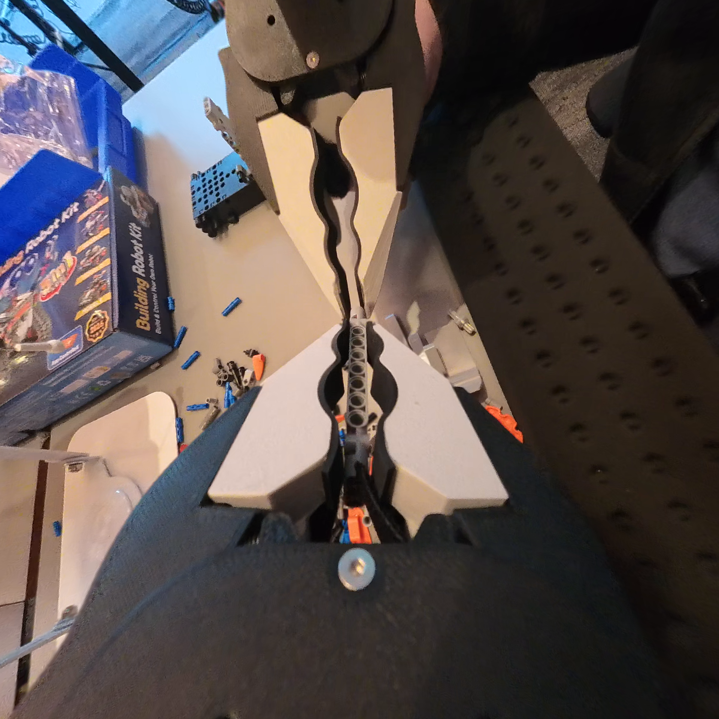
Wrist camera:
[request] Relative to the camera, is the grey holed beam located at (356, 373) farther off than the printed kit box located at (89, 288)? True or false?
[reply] False.
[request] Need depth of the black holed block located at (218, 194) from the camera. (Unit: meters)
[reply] Roughly 0.318 m.
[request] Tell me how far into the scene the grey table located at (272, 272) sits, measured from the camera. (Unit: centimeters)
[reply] Roughly 29.6 cm.
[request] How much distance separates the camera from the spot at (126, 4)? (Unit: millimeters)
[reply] Roughly 2446 mm.
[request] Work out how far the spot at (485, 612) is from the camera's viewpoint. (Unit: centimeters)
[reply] Roughly 4.4 cm.
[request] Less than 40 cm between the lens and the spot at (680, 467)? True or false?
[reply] True.
